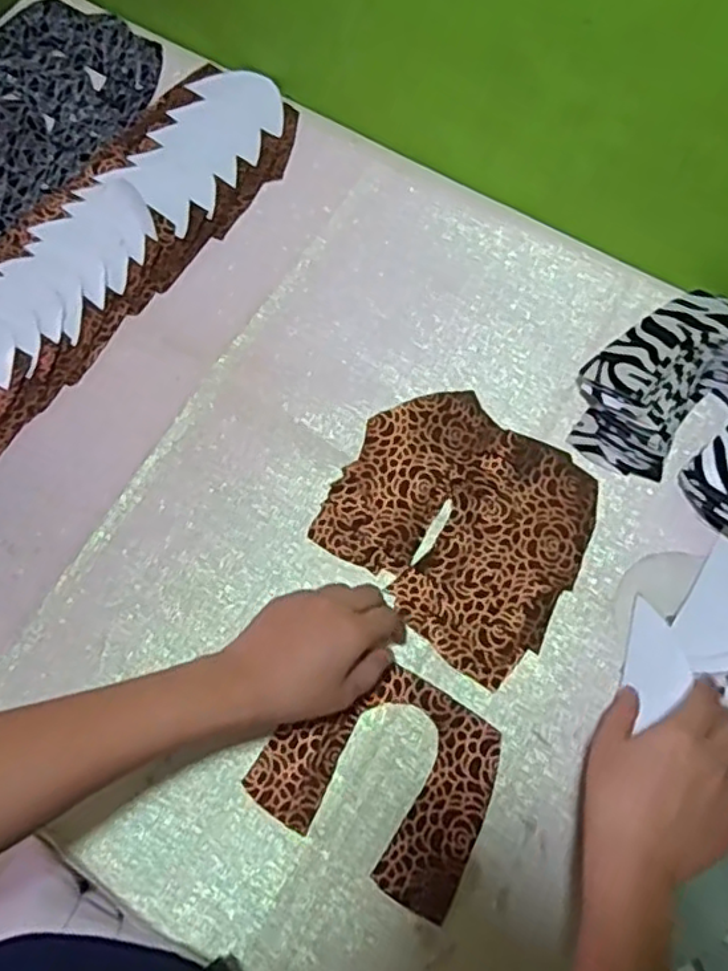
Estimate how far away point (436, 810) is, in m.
0.498
